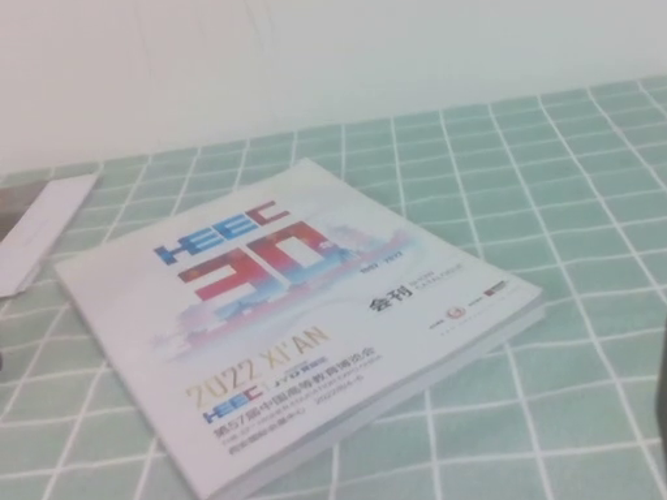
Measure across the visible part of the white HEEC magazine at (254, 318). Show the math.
True size ≈ 21.0 cm
Endpoints: (131, 394), (412, 222)
Size in the image = √((412 − 131)² + (394 − 222)²) = 329 px
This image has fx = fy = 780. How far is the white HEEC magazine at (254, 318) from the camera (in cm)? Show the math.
Depth = focal length × true size ÷ size in the image = 780 × 21.0 ÷ 329 = 49.8 cm
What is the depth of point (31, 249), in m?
0.614
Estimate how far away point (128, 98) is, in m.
0.735
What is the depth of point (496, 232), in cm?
54.2
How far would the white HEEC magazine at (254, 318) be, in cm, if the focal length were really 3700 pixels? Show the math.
Depth = focal length × true size ÷ size in the image = 3700 × 21.0 ÷ 329 = 236.2 cm
